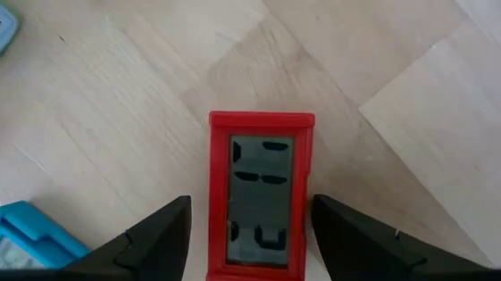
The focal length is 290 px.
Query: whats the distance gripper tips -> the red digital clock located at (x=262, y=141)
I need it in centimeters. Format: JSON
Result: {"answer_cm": 2.8}
